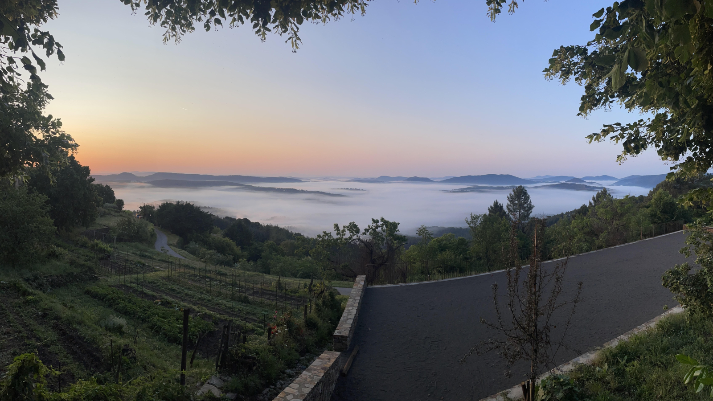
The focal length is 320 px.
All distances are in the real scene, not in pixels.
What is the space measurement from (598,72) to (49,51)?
24.0ft

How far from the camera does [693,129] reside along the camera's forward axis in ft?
8.98

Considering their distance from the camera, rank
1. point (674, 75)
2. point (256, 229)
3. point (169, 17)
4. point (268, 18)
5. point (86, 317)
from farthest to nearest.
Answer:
point (256, 229) → point (86, 317) → point (169, 17) → point (268, 18) → point (674, 75)

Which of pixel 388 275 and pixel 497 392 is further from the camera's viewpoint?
pixel 388 275

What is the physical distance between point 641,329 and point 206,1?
10.2 m

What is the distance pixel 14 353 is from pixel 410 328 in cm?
873

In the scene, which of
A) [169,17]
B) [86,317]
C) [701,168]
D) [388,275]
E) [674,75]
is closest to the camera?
[674,75]

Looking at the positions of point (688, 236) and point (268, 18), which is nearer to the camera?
point (268, 18)

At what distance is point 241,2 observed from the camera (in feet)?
13.1

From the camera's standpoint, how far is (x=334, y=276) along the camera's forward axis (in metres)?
22.4

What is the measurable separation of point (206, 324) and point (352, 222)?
12.3m

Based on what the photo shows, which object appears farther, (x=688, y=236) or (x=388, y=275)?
(x=388, y=275)

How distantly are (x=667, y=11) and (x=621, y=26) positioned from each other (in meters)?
1.34

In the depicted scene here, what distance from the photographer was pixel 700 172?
12.2 ft

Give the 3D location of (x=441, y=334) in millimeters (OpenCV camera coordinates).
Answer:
(2097, 3307, 7969)

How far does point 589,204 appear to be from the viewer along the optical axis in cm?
4941

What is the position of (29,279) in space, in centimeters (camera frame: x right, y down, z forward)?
(-1375, 331, 1358)

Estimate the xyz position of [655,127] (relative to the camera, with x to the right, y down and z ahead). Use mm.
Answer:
(2961, -725, 3193)

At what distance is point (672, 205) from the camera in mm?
21859

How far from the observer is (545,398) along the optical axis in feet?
13.6

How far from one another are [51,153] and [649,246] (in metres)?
23.1

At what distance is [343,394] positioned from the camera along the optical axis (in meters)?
5.79

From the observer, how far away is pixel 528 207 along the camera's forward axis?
53.6 m
